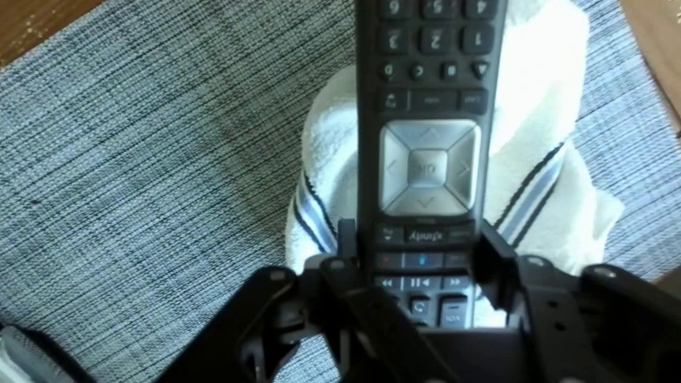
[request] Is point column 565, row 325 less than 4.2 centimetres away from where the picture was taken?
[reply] nope
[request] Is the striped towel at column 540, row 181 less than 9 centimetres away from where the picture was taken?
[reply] nope
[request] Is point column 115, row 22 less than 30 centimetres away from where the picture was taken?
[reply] yep
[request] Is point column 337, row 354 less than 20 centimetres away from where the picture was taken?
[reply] yep
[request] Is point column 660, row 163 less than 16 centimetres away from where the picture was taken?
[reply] nope
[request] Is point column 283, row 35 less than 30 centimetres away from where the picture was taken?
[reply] yep
